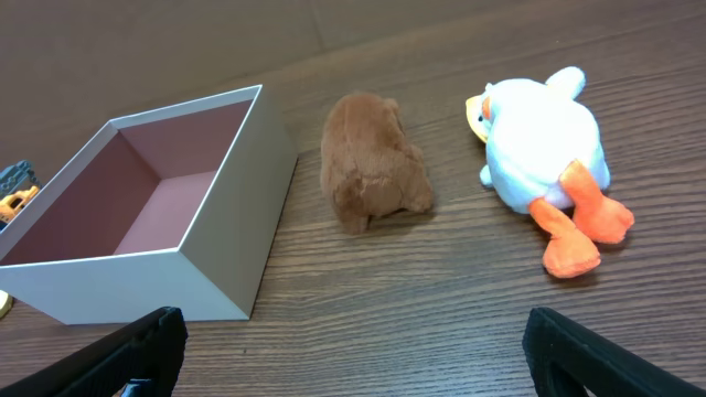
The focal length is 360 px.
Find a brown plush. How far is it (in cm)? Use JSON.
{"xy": [373, 163], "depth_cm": 25.7}
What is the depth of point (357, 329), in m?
0.242
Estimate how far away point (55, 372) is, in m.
0.061
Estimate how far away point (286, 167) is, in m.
0.369
